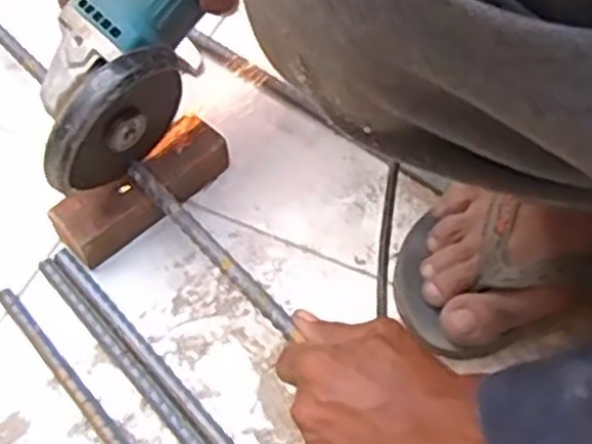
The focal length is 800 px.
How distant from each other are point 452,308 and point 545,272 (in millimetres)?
60

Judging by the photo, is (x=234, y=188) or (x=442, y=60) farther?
(x=234, y=188)

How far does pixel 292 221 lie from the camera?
574 mm

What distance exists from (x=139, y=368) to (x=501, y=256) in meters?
0.23

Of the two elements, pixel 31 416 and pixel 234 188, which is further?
pixel 234 188

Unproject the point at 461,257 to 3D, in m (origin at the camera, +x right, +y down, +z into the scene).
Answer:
(0.105, 0.022, 0.518)

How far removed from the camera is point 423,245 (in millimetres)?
538

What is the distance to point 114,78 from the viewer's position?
45.3cm

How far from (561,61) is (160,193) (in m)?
0.35

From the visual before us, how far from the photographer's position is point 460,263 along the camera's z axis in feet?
1.69

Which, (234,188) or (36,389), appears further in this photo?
(234,188)

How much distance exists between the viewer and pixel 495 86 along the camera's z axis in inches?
8.89

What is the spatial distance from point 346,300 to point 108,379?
0.526 ft

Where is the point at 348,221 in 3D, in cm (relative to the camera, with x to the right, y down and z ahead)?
(3.7, -0.1, 57.3)

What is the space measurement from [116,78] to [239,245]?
15.9cm

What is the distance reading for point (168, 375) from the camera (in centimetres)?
49.3

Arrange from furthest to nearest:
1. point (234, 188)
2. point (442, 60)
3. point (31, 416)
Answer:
point (234, 188) > point (31, 416) > point (442, 60)

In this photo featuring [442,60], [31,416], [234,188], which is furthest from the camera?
[234,188]

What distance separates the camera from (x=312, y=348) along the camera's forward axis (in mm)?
446

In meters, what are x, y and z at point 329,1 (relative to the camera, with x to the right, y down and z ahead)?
(0.009, -0.060, 0.217)

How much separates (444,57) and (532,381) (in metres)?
0.19

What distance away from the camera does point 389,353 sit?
425 mm

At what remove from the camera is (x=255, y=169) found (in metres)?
0.59
